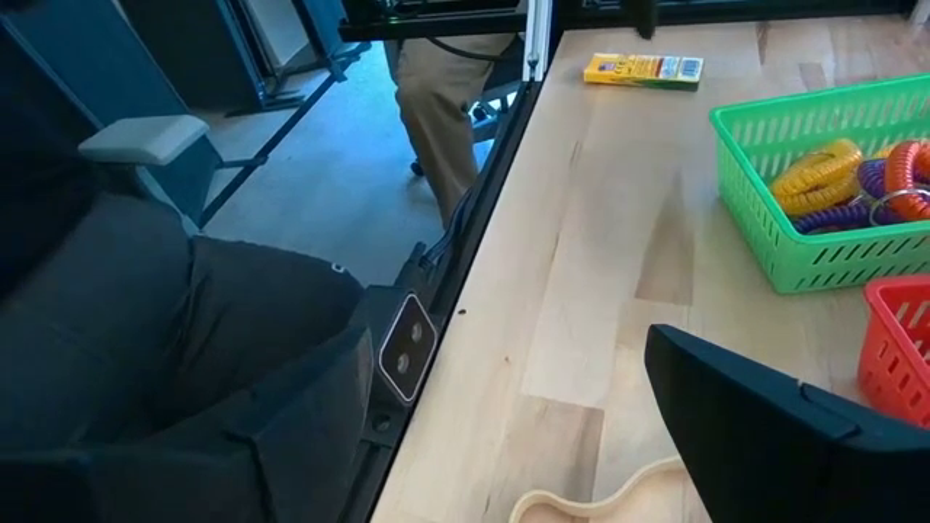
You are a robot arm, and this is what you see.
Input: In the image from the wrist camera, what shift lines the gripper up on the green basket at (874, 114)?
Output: right 0.225 m, up 0.040 m
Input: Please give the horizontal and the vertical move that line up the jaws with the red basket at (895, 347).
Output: right 0.145 m, down 0.035 m
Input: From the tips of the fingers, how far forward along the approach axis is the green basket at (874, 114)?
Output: about 0.192 m
